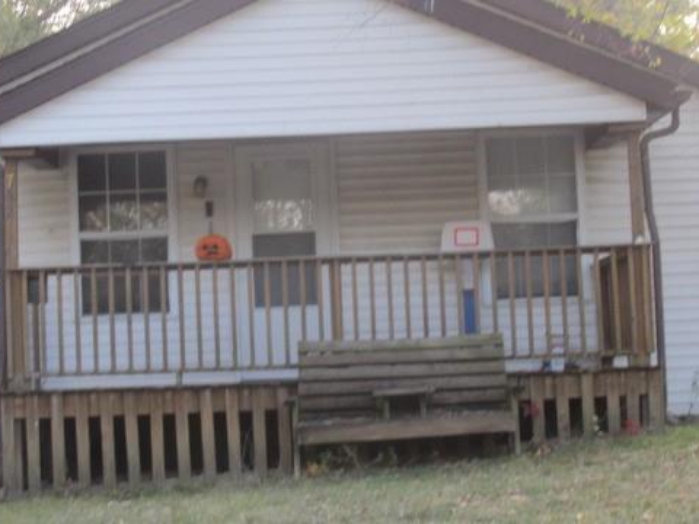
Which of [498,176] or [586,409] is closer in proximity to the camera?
[586,409]

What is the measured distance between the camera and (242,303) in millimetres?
11141

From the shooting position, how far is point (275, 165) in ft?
37.8

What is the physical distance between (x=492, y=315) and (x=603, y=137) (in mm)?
2022

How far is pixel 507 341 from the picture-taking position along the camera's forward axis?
36.7 ft

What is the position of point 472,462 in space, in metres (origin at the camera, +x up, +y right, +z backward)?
(-1.56, 0.96, -9.38)

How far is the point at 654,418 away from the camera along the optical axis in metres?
9.69

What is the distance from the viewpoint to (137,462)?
9489 millimetres

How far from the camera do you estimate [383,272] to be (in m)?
11.1

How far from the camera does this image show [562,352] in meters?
9.96

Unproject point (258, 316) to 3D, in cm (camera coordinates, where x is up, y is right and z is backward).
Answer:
(-50, -84, -1110)

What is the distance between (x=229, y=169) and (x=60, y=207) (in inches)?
65.2

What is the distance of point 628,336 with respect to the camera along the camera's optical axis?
9899 mm

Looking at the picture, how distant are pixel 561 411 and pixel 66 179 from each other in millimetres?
5146

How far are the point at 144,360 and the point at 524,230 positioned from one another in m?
3.73

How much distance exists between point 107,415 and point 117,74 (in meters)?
2.75

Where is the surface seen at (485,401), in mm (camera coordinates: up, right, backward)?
(-1095, 1072, -9504)

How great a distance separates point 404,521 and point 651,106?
4514 mm

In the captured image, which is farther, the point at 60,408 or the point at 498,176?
the point at 498,176

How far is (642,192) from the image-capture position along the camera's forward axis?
10168mm

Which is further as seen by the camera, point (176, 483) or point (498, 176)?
point (498, 176)
